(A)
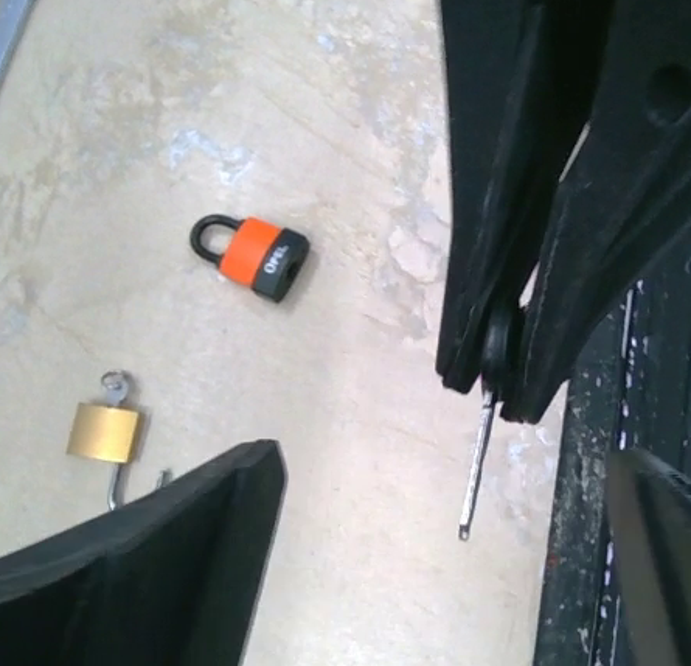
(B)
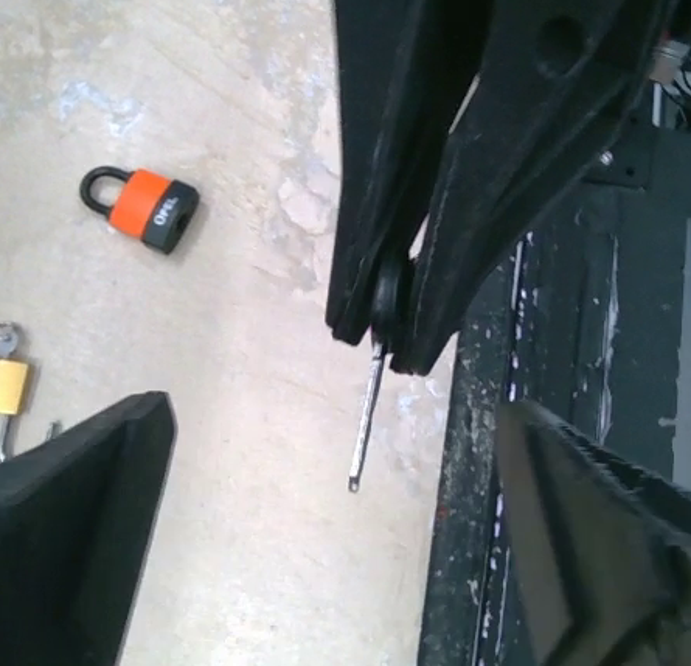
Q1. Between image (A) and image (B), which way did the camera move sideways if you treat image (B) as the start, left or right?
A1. left

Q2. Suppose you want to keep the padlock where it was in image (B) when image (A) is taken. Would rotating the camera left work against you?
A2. yes

